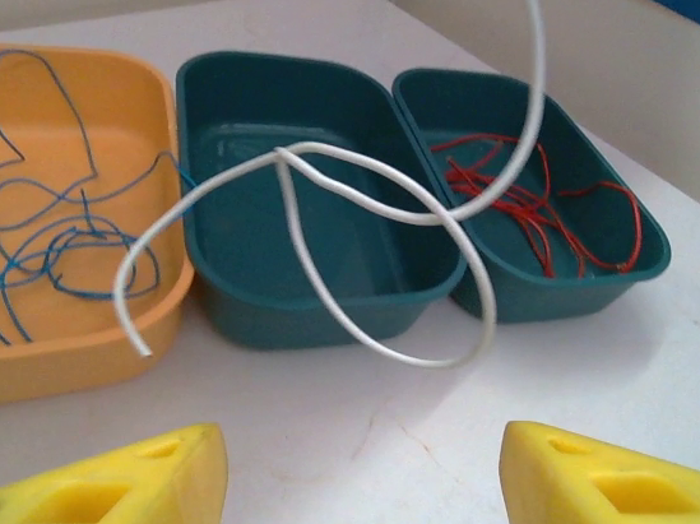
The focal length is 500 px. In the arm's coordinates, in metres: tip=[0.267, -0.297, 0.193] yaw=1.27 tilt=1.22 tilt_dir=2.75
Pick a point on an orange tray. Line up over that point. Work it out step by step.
Orange tray: at (78, 351)
Where the gripper would land: below the picture
Gap right in the picture ≈ -0.098 m
Gap up in the picture ≈ 0.080 m
Picture right, in the arm's axes = (cos(yaw), sin(yaw)) = (cos(1.27), sin(1.27)) = (0.296, 0.955)
Picture up, in the arm's axes = (-sin(yaw), cos(yaw)) = (-0.955, 0.296)
Move = gap right × picture right + gap up × picture up = -0.098 × (0.296, 0.955) + 0.080 × (-0.955, 0.296) = (-0.105, -0.070) m
Target = tip + move = (0.267, -0.297) + (-0.105, -0.070) = (0.162, -0.367) m
Distance to move = √((-0.105)² + (-0.070)²) = 0.126 m
Lined up before the move (within 0.02 m)? 0.126 ≥ 0.02, so no
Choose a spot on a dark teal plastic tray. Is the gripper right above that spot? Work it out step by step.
Dark teal plastic tray: at (446, 103)
Where the gripper would land: below the picture
Gap right in the picture ≈ 0.114 m
Gap up in the picture ≈ 0.390 m
Picture right, in the arm's axes = (cos(yaw), sin(yaw)) = (cos(1.27), sin(1.27)) = (0.296, 0.955)
Picture up, in the arm's axes = (-sin(yaw), cos(yaw)) = (-0.955, 0.296)
Move = gap right × picture right + gap up × picture up = 0.114 × (0.296, 0.955) + 0.390 × (-0.955, 0.296) = (-0.339, 0.224) m
Target = tip + move = (0.267, -0.297) + (-0.339, 0.224) = (-0.072, -0.073) m
Distance to move = √((-0.339)² + 0.224²) = 0.406 m
Lined up (within 0.02 m)? 0.406 ≥ 0.02, so no
